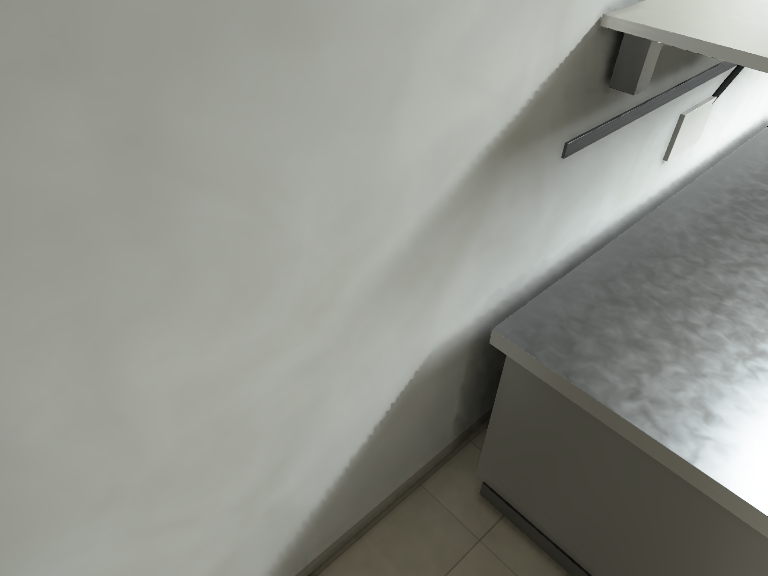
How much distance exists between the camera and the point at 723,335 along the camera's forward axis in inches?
67.16

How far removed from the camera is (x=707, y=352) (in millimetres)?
1650

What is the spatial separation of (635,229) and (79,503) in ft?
6.33

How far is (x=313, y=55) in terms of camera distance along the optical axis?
91.4 cm

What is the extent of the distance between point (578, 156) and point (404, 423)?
3.348 ft

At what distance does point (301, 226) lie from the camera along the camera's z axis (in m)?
1.09

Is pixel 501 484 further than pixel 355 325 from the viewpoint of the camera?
Yes

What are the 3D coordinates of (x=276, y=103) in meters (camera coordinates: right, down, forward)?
(-0.171, -0.293, 0.911)

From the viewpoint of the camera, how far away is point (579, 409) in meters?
1.64

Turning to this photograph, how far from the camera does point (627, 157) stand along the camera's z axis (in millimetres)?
2085

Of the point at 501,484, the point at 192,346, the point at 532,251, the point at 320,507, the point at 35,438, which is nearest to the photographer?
the point at 35,438

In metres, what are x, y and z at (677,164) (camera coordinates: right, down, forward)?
(1.304, -0.549, 2.548)

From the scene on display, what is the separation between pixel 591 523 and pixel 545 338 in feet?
2.12

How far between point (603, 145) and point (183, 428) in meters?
1.54

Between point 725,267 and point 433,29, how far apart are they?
57.31 inches

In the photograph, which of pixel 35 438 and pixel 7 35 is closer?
pixel 7 35

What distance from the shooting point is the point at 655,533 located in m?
1.62

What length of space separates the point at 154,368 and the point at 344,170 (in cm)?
50.1

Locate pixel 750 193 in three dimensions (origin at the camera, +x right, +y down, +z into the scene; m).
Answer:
(1.501, -0.387, 2.348)

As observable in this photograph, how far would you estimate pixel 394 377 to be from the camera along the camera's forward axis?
1679 mm

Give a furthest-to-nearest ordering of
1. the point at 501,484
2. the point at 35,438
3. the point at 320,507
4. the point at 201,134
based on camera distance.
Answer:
the point at 501,484
the point at 320,507
the point at 35,438
the point at 201,134

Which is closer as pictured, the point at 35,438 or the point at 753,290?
the point at 35,438

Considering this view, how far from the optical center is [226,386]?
3.854 feet
